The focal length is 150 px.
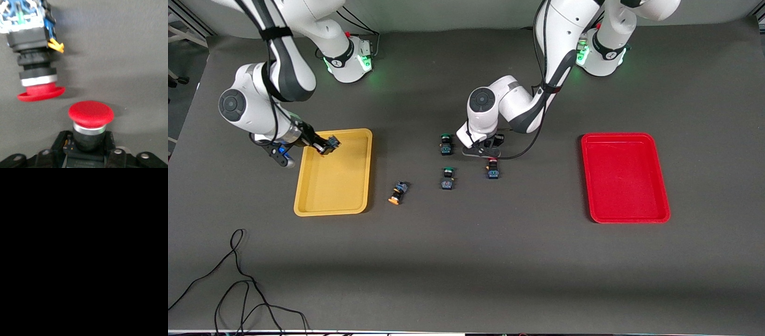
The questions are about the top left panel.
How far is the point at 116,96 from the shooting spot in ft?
0.48

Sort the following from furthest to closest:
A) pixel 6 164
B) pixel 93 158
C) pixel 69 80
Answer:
pixel 69 80 → pixel 93 158 → pixel 6 164

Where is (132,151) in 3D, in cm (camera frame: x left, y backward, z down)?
(-5.2, -15.6, 7.2)

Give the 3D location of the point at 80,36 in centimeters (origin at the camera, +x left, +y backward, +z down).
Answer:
(0.3, -13.8, -4.3)

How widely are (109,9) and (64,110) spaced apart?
0.336 feet

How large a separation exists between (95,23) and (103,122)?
0.280 feet

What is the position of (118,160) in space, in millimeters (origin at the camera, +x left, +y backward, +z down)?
(-23, -99, 52)

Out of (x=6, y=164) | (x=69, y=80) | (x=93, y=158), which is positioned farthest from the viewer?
(x=69, y=80)

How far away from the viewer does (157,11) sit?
0.419 ft

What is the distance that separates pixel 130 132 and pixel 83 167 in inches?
2.31

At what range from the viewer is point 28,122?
0.16 metres

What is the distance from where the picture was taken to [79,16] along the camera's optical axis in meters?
0.14

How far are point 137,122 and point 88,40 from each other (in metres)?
0.09

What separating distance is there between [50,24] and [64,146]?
0.335ft

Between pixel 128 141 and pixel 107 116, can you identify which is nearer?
pixel 107 116

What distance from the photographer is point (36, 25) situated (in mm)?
110

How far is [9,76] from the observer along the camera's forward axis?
0.15 m

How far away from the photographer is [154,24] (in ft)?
0.43

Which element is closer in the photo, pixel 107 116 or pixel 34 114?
pixel 107 116

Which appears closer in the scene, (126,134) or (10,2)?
(10,2)

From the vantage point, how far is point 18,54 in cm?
14.8

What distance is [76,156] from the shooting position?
12.7cm

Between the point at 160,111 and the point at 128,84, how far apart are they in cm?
4.4
